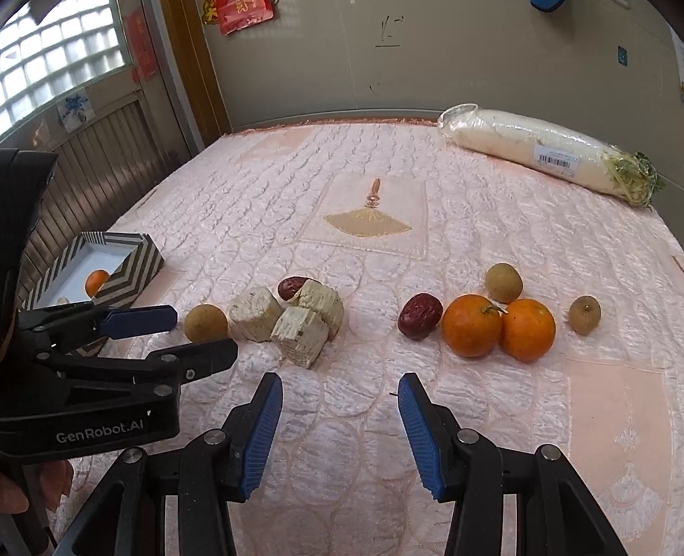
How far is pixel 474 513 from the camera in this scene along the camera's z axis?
4.2 cm

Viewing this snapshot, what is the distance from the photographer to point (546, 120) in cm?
46.4

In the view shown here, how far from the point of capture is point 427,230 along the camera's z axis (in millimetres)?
229

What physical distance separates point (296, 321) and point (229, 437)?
80mm

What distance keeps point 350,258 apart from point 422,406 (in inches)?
5.49

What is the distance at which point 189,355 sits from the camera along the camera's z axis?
11.8 cm

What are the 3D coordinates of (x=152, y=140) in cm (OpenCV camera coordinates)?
(-44.9, -34.8, 53.5)

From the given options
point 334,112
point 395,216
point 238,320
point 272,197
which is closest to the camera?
point 238,320

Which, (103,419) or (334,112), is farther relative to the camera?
(334,112)

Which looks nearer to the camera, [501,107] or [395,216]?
[395,216]

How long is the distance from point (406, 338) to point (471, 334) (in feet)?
0.13

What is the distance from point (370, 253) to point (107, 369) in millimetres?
184

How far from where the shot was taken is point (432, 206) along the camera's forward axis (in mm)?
256

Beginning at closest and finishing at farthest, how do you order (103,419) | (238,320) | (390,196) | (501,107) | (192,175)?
(103,419), (238,320), (390,196), (192,175), (501,107)

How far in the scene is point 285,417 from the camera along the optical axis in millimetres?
134

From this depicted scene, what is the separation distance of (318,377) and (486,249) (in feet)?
0.52

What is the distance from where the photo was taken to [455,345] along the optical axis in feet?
0.46

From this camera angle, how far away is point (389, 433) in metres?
0.12

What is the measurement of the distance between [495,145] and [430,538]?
1.278 feet

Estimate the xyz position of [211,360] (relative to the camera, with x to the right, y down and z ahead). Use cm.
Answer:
(-6.6, 4.0, 13.2)

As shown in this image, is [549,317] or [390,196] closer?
[549,317]

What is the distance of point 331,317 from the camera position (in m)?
0.15

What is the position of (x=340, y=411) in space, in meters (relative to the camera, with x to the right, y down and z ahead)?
(0.000, 0.066, 0.133)
